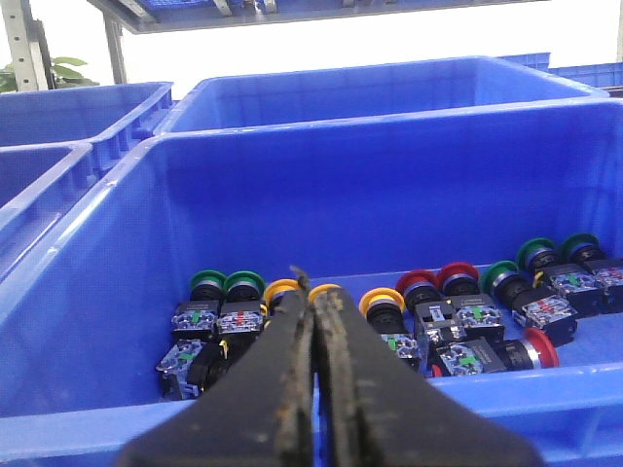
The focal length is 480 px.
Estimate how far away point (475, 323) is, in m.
0.37
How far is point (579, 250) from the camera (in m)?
0.44
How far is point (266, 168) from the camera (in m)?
0.42
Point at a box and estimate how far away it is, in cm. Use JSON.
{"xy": [470, 82], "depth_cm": 72.5}
